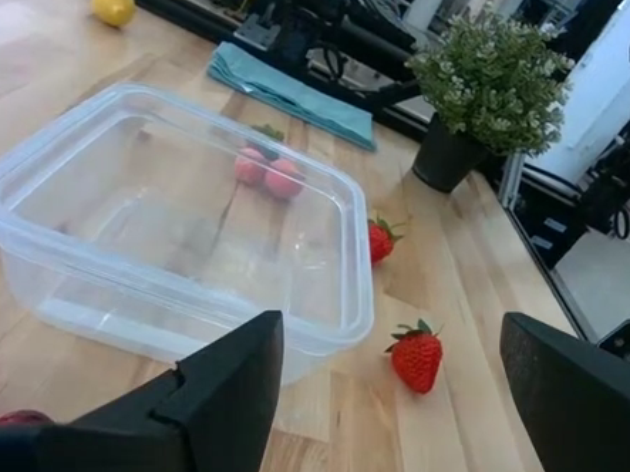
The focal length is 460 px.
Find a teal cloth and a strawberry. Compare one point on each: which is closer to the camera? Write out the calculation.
Teal cloth: pixel (239, 70), depth ≈ 57.1 cm
Strawberry: pixel (415, 353), depth ≈ 29.3 cm
Comparison: 29.3 < 57.1
Closer to the camera: strawberry
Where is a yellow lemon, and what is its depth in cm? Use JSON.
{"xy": [110, 16], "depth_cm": 50.9}
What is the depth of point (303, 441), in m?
0.23
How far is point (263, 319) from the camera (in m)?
0.10
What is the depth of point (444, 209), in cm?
57.1
